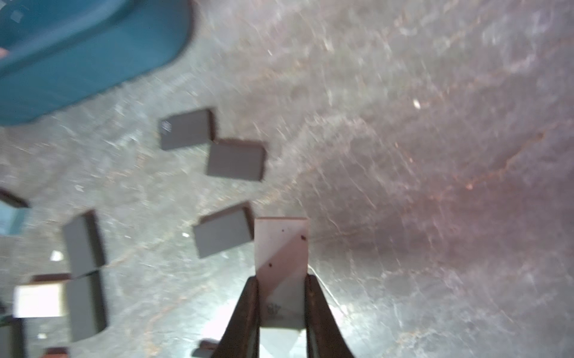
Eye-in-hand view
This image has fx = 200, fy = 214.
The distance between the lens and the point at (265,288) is 9.0 centimetres.
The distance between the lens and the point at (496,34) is 14.7 centimetres.
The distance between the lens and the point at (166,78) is 18.3 centimetres.
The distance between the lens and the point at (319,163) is 15.6 centimetres.
